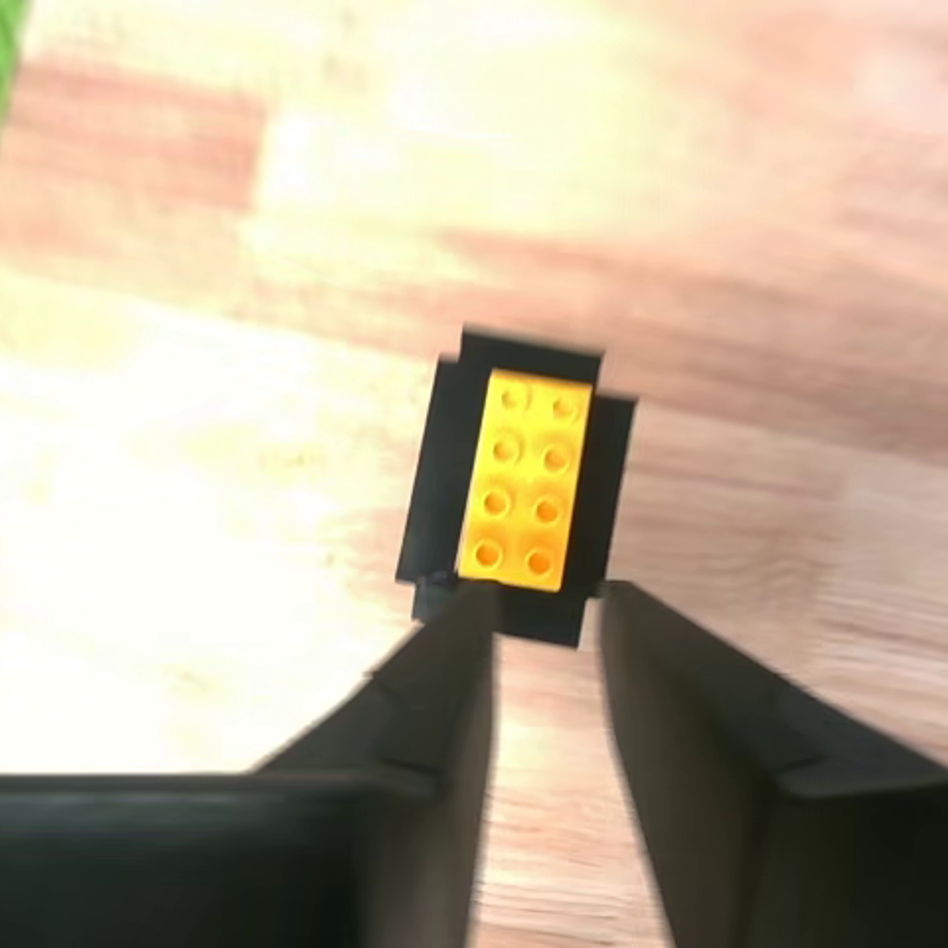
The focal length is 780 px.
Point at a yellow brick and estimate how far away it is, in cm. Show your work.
Position in the image: (520, 504)
Edge pixels: (507, 582), (541, 378)
Size in pixels = √((541 - 507)² + (582 - 378)²) = 207 px
Physical size ≈ 6.6 cm
Depth = focal length · physical size / size in pixels = 780 · 6.6 / 207 = 24.9 cm
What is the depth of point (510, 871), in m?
0.267
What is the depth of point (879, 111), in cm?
28.0
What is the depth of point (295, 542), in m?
0.270
